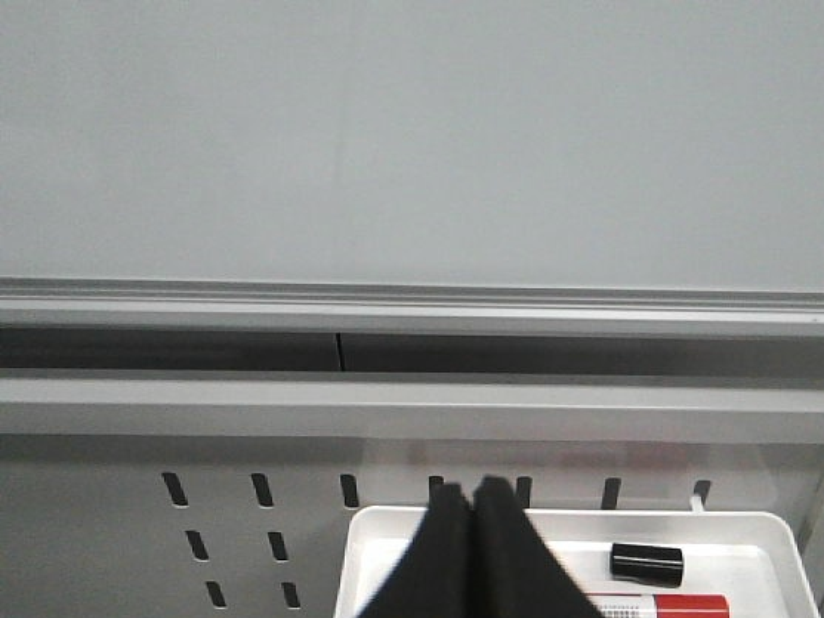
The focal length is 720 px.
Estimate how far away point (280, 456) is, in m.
0.321
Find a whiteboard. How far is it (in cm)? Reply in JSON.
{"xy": [678, 147], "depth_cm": 22.4}
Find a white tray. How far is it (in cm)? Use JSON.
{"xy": [741, 555], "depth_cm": 34.4}
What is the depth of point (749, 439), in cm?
30.3
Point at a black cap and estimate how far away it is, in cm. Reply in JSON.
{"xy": [636, 562], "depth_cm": 33.6}
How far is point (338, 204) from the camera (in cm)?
23.6
